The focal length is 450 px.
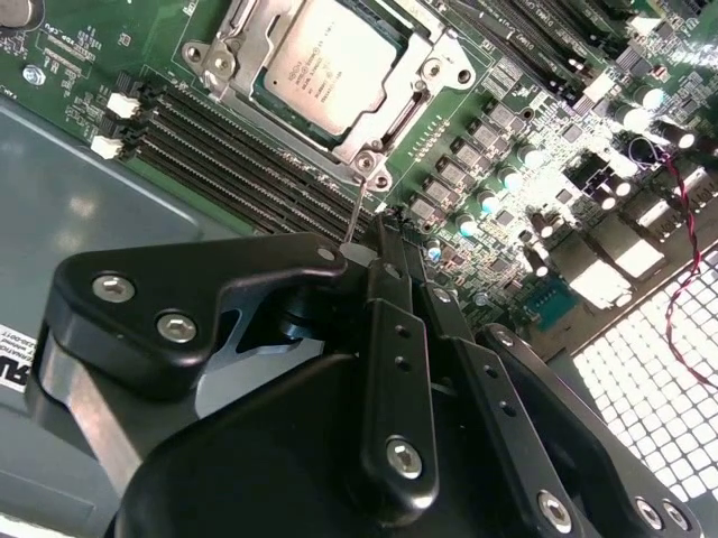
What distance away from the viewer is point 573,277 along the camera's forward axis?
19.7 centimetres

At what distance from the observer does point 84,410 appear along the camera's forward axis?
0.225 feet

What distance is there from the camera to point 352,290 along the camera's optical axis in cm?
11.2

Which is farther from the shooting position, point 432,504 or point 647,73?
point 647,73

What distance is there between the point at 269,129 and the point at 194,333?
5.50 inches

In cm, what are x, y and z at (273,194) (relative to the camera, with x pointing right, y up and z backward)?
(-4.0, 3.4, -20.8)

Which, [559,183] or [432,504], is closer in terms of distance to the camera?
[432,504]

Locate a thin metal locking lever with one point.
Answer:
(357,207)

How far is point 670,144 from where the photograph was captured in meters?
0.188

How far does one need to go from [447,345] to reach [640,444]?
11.3 centimetres

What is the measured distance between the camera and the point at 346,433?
7.0 centimetres

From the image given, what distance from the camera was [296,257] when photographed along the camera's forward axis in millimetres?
105

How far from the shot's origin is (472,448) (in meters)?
0.078

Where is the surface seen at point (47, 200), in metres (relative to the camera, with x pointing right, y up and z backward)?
(-0.135, 0.029, -0.192)

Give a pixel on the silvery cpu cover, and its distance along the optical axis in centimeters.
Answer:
(417, 89), 18.1 centimeters

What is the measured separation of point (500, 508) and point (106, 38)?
0.686 ft

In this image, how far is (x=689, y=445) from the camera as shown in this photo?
149 millimetres
